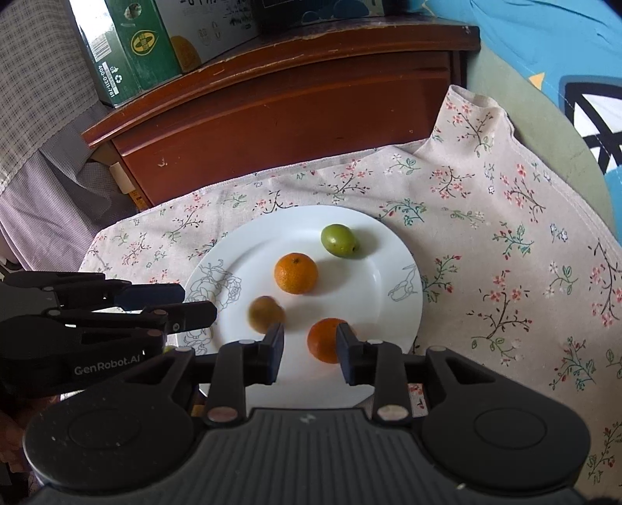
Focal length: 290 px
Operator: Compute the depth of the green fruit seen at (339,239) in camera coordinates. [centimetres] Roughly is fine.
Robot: Approximately 24 cm.
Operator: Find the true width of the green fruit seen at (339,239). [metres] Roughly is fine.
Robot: Approximately 0.03 m.
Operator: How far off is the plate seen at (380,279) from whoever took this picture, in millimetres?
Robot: Approximately 226 mm.
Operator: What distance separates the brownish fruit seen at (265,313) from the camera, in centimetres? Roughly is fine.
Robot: Approximately 21 cm.
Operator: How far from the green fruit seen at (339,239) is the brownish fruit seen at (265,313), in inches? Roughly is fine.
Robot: Approximately 3 in.
